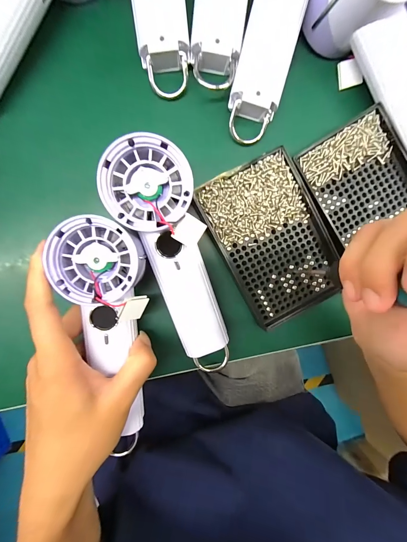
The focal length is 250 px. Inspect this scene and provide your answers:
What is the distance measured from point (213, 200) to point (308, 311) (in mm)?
149

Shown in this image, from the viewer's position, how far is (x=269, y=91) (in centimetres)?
20.6

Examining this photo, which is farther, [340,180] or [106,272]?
[340,180]

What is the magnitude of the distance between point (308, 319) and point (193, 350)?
0.408 ft

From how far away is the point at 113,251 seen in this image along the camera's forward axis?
0.616ft

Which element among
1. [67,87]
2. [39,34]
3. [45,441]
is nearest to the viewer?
[45,441]

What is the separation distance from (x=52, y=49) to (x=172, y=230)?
0.202 meters

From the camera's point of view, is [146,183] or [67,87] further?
[67,87]

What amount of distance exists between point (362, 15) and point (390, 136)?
91 mm

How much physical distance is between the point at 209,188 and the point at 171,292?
0.309 ft

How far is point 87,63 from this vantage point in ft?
0.796

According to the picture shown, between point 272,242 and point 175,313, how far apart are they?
107mm

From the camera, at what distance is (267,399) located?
0.344 meters

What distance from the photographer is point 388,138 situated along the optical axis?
0.223 metres

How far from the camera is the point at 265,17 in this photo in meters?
0.201

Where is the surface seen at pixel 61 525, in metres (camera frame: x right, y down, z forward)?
(-0.095, 0.170, 0.170)

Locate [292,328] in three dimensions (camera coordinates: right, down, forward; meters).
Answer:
(0.092, 0.060, 0.264)

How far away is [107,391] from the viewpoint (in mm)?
182

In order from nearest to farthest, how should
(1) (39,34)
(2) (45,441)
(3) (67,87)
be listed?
(2) (45,441) → (1) (39,34) → (3) (67,87)

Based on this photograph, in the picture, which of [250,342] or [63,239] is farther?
[250,342]

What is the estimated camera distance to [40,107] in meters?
0.248

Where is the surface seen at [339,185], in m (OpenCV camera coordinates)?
(0.122, -0.076, 0.229)

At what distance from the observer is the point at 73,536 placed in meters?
0.193
